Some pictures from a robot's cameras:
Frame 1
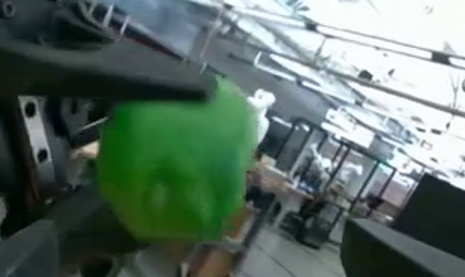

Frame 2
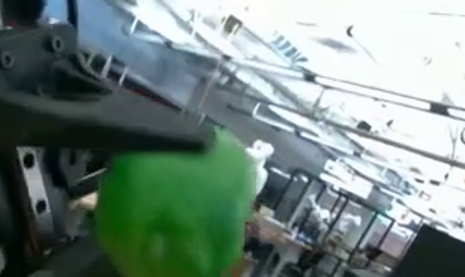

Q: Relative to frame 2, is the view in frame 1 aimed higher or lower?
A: lower
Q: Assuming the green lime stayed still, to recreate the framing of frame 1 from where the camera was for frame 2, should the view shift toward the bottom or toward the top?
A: toward the bottom
